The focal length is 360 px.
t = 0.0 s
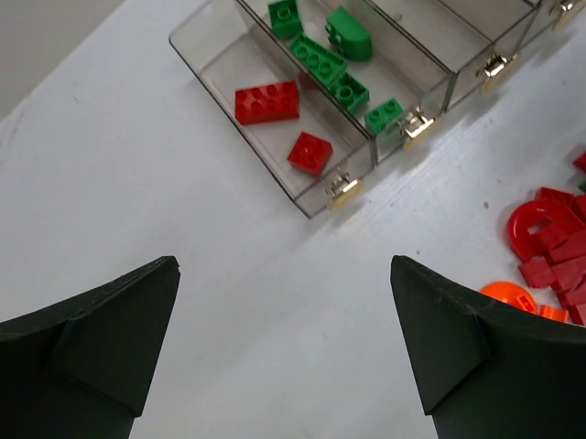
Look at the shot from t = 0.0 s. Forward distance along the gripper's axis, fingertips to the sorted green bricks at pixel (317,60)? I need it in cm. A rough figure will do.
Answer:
Approx. 27 cm
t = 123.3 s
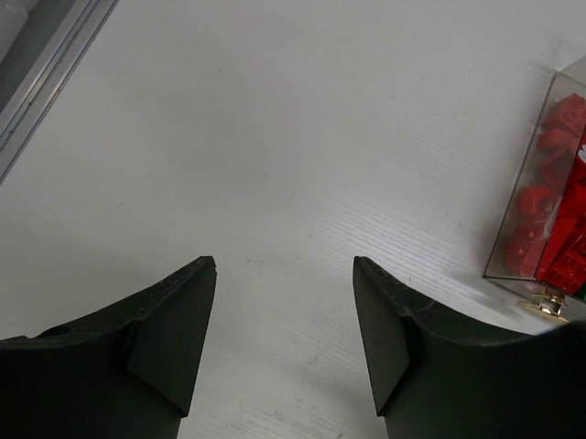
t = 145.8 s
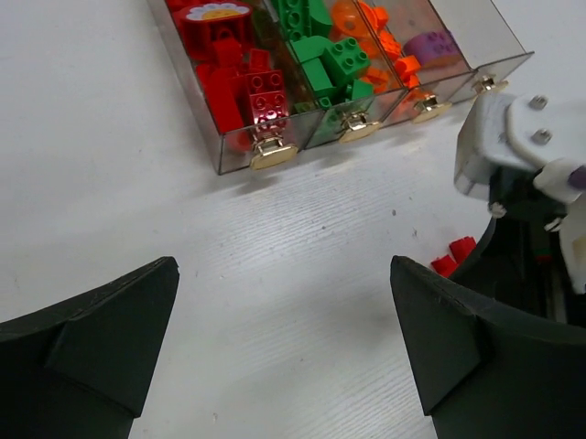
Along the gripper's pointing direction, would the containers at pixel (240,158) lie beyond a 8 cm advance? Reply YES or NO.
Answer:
YES
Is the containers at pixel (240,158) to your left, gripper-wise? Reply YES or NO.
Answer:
YES
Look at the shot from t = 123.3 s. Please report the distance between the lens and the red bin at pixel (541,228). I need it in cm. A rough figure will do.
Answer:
Approx. 28 cm
